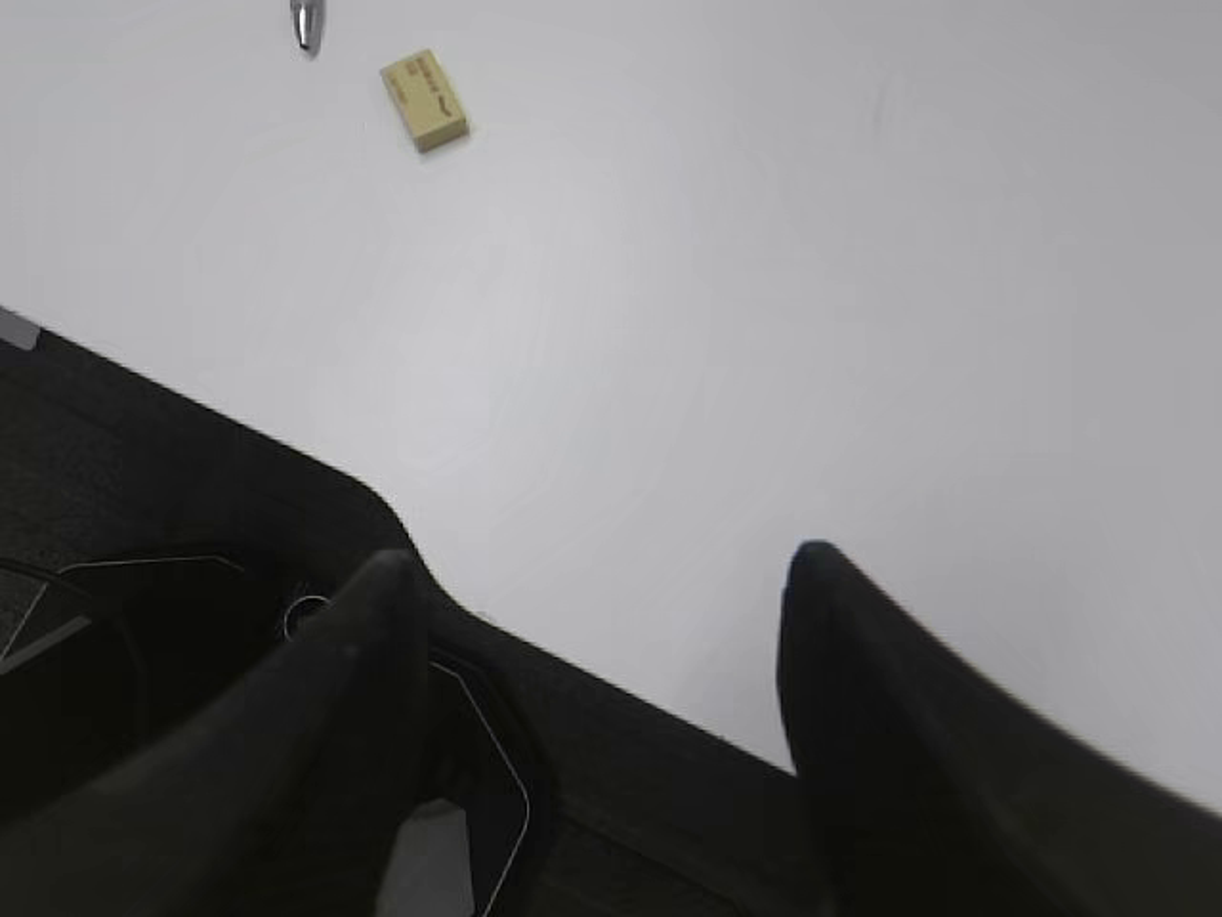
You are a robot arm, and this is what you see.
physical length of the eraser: 4 centimeters
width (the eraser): 2 centimeters
